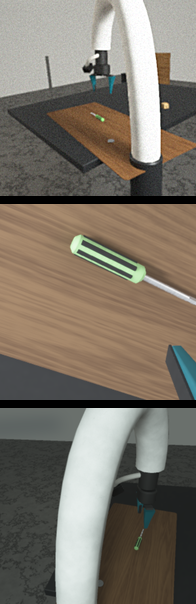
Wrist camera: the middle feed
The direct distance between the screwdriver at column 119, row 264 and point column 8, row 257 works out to 8.8 cm.
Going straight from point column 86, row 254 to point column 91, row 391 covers 15.7 cm.
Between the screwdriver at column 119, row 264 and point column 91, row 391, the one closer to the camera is the screwdriver at column 119, row 264.
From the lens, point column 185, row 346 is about 29.0 cm away.
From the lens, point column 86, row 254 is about 22.3 cm away.
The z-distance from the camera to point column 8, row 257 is 23.5 cm.
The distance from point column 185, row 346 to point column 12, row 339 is 16.2 cm.
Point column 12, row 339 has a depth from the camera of 27.2 cm.
